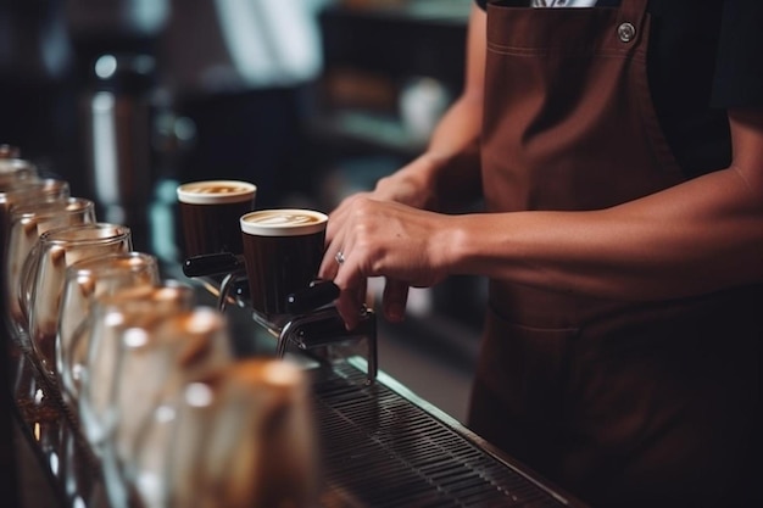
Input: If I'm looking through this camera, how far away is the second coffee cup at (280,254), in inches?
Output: 57.4 in
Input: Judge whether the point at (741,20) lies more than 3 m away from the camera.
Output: Nope
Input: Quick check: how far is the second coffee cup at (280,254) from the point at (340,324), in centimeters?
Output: 8.5 cm
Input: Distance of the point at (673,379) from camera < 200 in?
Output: Yep
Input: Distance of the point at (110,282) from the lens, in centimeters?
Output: 131.1 cm
